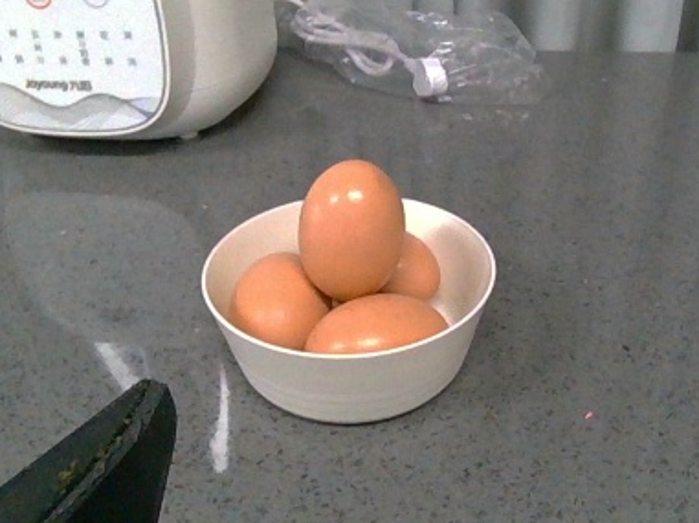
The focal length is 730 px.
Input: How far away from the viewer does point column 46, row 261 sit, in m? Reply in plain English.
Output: Seen from the camera, point column 46, row 261 lies at a depth of 0.400 metres.
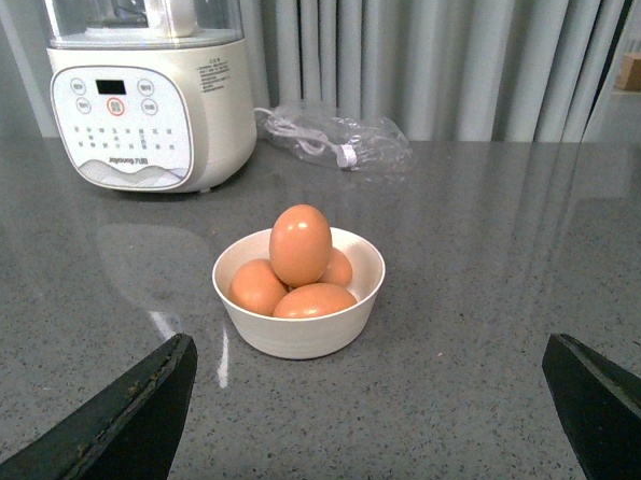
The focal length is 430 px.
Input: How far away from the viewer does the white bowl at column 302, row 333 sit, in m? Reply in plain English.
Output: Seen from the camera, the white bowl at column 302, row 333 lies at a depth of 0.254 metres.
